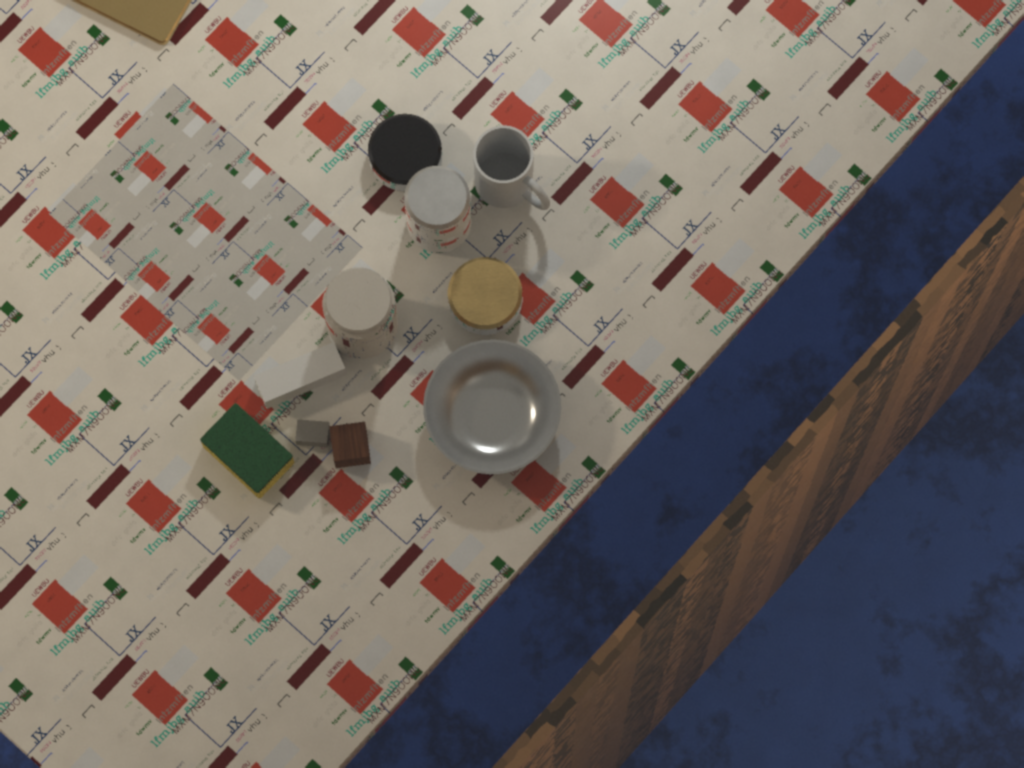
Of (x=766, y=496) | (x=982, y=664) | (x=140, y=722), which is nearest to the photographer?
(x=766, y=496)

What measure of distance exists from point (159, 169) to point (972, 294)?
0.943m

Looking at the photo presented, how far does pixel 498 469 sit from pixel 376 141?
0.408 metres

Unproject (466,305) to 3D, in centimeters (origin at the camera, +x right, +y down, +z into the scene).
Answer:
(-5.2, -8.9, 415.4)

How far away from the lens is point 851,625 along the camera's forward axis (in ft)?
16.122

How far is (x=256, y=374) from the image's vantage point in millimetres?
4172

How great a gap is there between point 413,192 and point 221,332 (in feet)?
0.924

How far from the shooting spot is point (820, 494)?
14.292 feet

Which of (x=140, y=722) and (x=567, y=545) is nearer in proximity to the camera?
(x=140, y=722)

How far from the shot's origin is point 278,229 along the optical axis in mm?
4211

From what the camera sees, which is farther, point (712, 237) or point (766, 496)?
point (712, 237)

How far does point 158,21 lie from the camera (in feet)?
13.963

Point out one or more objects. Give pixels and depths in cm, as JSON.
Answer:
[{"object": "can", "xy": [403, 149], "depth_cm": 419.6}, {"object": "bowl", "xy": [492, 406], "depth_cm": 415.9}]

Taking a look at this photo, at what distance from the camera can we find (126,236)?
421.0 centimetres

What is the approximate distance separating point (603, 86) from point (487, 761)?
1.062 metres

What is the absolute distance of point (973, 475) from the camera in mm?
4960

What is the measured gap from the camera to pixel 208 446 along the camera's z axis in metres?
4.115

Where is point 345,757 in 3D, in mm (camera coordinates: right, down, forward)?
(-185, 415, 4073)
